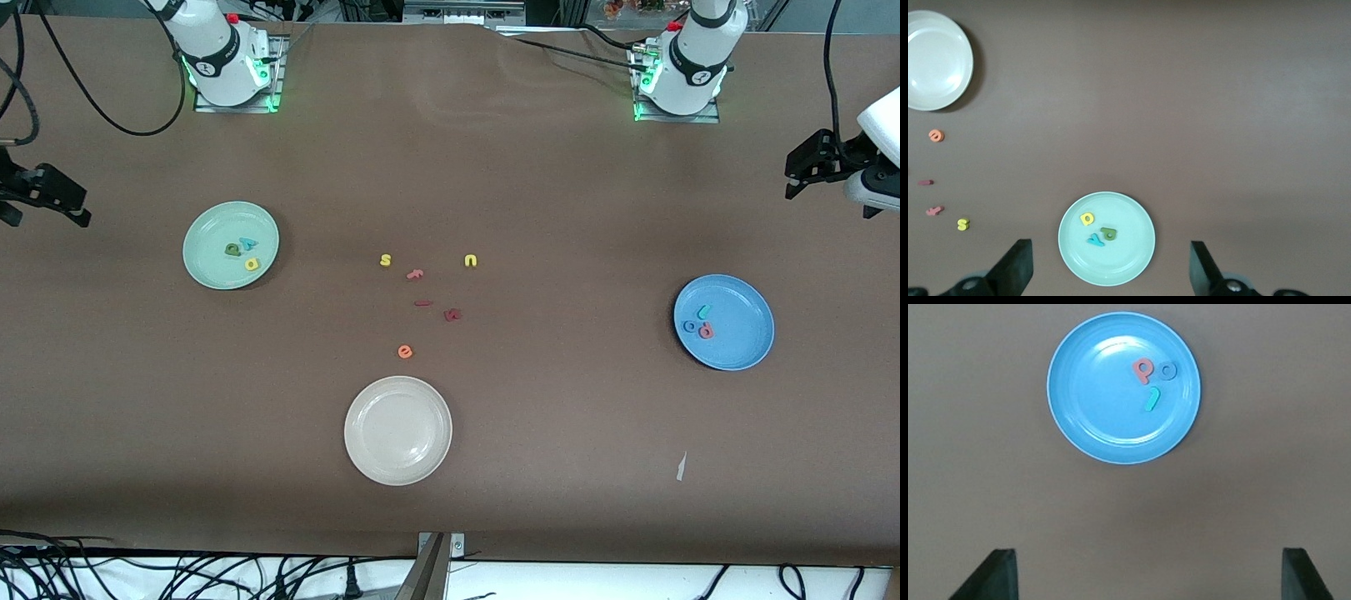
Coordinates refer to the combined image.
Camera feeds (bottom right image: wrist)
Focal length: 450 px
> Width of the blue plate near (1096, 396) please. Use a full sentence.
Side to side, the width of the blue plate near (1096, 396) is about 0.198 meters.
